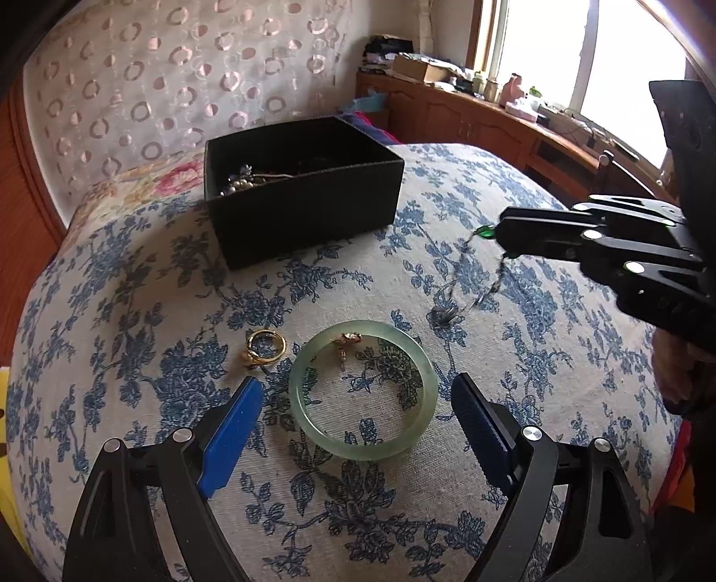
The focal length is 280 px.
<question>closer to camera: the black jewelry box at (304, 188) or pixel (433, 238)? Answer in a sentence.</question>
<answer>Measured from the camera, the closer of the black jewelry box at (304, 188) and pixel (433, 238) is the black jewelry box at (304, 188).</answer>
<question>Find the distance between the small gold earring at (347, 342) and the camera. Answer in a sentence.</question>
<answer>Along the camera's viewing axis, the small gold earring at (347, 342) is 5.7 inches out.</answer>
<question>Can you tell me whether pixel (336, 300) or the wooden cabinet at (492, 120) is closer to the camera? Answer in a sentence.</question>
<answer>Weighing pixel (336, 300) against the wooden cabinet at (492, 120) for camera distance, the nearer is pixel (336, 300).</answer>
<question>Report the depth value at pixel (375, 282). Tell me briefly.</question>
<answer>The distance between the lens and pixel (375, 282) is 6.8 inches.</answer>
